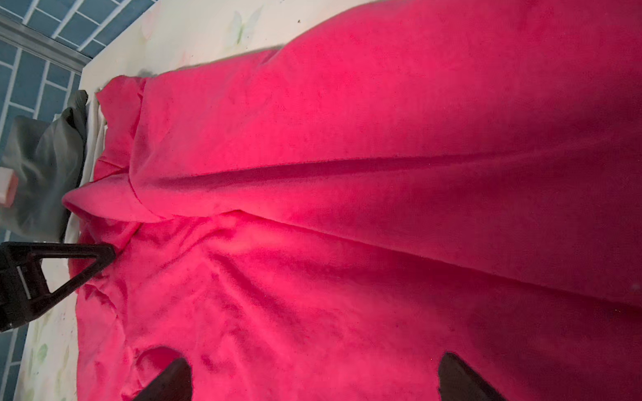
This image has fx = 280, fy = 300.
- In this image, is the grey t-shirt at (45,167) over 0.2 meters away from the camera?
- Yes
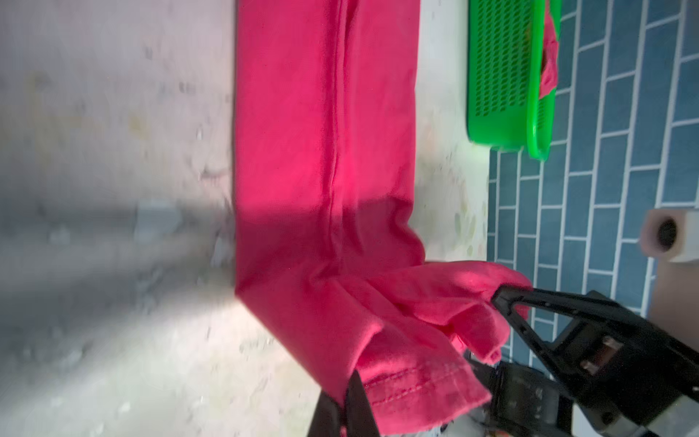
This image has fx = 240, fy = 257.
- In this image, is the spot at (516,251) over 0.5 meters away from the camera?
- Yes
